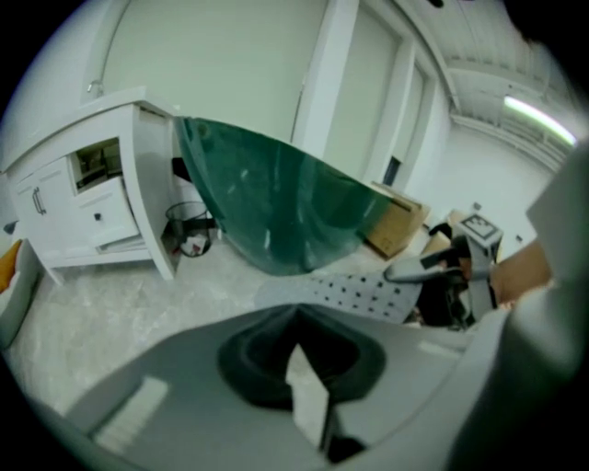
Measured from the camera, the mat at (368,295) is 19.8 centimetres away.
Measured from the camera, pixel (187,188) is 71.2 centimetres away.
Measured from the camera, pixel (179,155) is 60.5 centimetres away.
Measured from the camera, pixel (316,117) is 80.5 centimetres away.
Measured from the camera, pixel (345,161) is 127.2 centimetres away.
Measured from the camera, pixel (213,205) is 40.0 centimetres away.
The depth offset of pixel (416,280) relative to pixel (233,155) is -10.3 centimetres.
